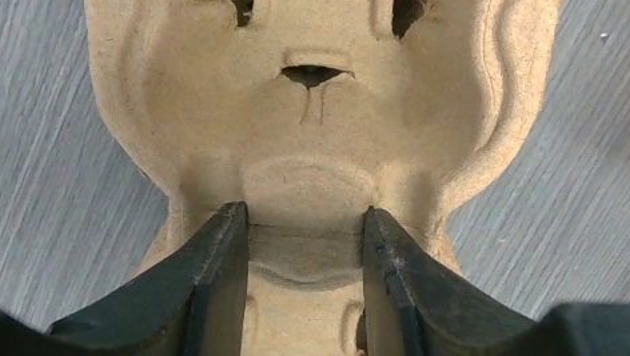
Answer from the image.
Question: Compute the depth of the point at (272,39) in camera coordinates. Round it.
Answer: I'd estimate 17 centimeters.

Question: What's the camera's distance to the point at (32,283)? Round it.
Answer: Its depth is about 27 centimeters.

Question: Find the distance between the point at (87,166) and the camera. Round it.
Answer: The depth is 25 centimeters.

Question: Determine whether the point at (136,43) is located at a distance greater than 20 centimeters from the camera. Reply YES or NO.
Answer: NO

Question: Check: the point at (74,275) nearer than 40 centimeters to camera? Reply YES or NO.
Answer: YES

